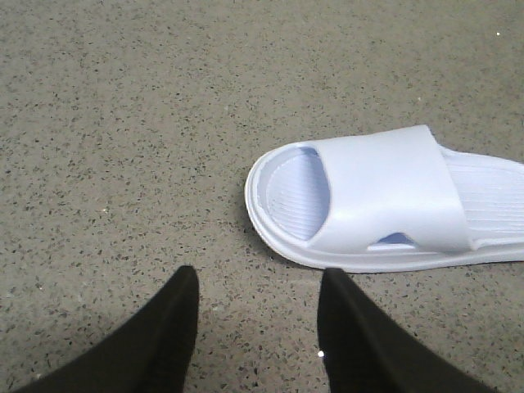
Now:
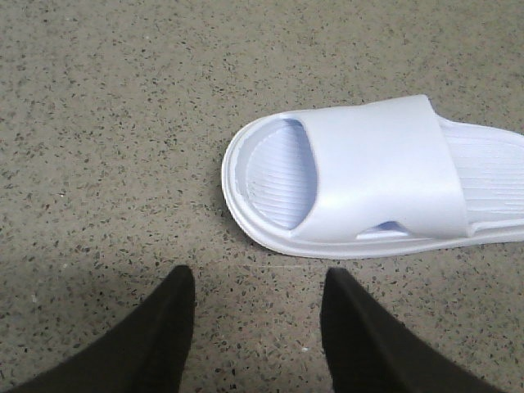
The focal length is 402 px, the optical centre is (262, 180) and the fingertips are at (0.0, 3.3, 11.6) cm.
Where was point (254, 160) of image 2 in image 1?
[274, 181]
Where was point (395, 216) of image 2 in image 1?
[402, 227]
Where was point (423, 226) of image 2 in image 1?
[428, 237]
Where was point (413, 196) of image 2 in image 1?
[417, 209]
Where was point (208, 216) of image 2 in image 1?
[232, 232]
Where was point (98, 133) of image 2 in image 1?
[138, 160]
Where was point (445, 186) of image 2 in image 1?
[447, 201]
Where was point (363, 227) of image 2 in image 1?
[373, 237]
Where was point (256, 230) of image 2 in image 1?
[276, 240]
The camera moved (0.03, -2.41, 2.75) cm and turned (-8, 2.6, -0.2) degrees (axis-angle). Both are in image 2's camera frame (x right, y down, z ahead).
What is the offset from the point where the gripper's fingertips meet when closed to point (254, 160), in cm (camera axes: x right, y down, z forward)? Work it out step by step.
Same point in image 1: (274, 181)
Lens distortion: small
Corrected for the turn = (274, 181) rotated by (8, -2.6, 0.2) degrees = (256, 125)
Parallax in y = 125 - 160 = -35 px
Pixels from centre = 125 - 180 = -55 px
Depth = (focal length × move down - pixels from centre × move ahead) / parallax = (402 × (-2.41) - (-55) × 2.75) / (-35) = (-968.82 - (-151.25)) / (-35) = -817.57 / (-35) = 23.4 cm
Right of the camera = (x - centre x) × depth / focal length = (254 - 262) × 23.4 / 402 = -0.5 cm
Down from the camera = (y - centre y) × depth / focal length = (160 - 180) × 23.4 / 402 = -1.2 cm
From the fingertips = (right, down, depth) - fingertips = (-0.5, -1.2, 23.4) - (0.0, 3.3, 11.6) = (-0.5, -4.5, 11.8) cm
Is that point where the fingertips would close? no
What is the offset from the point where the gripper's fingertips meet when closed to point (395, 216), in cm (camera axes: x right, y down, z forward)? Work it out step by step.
Same point in image 1: (402, 227)
Lens distortion: small
Corrected for the turn = (402, 227) rotated by (8, -2.6, 0.2) degrees = (381, 171)
Parallax in y = 171 - 216 = -45 px
Pixels from centre = 171 - 180 = -9 px
Depth = (focal length × move down - pixels from centre × move ahead) / parallax = (402 × (-2.41) - (-9) × 2.75) / (-45) = (-968.82 - (-24.75)) / (-45) = -944.07 / (-45) = 21.0 cm
Right of the camera = (x - centre x) × depth / focal length = (395 - 262) × 21.0 / 402 = 6.9 cm
Down from the camera = (y - centre y) × depth / focal length = (216 - 180) × 21.0 / 402 = 1.9 cm
From the fingertips = (right, down, depth) - fingertips = (6.9, 1.9, 21.0) - (0.0, 3.3, 11.6) = (6.9, -1.4, 9.4) cm
Is that point where the fingertips would close? no
